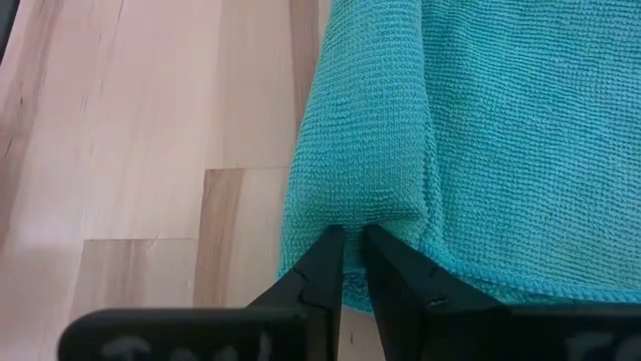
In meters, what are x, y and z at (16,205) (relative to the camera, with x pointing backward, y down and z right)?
(-0.108, 0.008, -0.103)

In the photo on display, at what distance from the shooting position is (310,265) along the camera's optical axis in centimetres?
7.5

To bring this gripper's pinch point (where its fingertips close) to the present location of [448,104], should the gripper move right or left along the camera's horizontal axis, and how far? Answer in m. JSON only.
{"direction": "right", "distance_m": 0.033}

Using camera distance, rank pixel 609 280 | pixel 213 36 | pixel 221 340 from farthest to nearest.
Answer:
1. pixel 213 36
2. pixel 609 280
3. pixel 221 340

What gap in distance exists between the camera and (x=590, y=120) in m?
0.106

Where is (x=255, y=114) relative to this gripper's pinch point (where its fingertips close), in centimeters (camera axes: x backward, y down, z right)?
(-0.8, -4.3, -3.4)

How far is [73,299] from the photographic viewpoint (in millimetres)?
101

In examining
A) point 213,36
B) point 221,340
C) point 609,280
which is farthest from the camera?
point 213,36

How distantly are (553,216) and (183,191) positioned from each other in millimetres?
119

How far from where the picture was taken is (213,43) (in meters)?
0.125

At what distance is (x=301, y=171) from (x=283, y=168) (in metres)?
0.012

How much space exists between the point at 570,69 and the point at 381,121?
0.072 metres

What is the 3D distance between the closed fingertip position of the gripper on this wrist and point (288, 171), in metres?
0.031

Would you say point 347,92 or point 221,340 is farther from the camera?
point 347,92

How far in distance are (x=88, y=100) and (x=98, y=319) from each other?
11.2 cm

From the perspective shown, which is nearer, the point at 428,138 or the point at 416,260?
the point at 416,260

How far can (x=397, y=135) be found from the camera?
3.89 inches

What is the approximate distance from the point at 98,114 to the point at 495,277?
0.144 meters

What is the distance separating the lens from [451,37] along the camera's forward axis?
0.383 ft

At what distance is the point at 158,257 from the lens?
0.342ft

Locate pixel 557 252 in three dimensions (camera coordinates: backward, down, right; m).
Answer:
(-0.097, 0.021, 0.072)

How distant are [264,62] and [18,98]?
0.091 m

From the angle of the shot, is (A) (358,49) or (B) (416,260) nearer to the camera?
(B) (416,260)

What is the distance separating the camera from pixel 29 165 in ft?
0.366

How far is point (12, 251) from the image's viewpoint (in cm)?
10.5

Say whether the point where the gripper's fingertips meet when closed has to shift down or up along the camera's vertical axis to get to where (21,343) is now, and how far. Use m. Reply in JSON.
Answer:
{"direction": "down", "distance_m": 0.031}

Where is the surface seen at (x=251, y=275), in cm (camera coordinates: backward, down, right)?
(-10.4, 3.0, -2.2)
